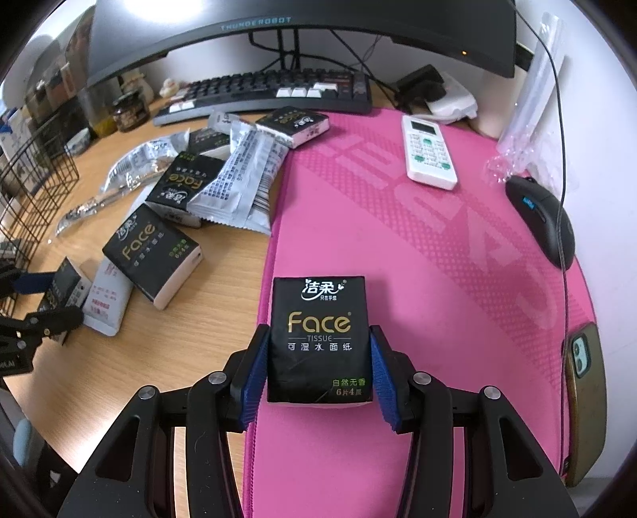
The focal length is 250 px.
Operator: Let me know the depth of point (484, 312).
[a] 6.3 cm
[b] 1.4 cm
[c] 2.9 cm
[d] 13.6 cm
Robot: [d]
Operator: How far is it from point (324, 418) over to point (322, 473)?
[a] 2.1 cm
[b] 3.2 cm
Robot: [b]
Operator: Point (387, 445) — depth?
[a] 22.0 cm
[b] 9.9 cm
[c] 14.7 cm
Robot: [b]
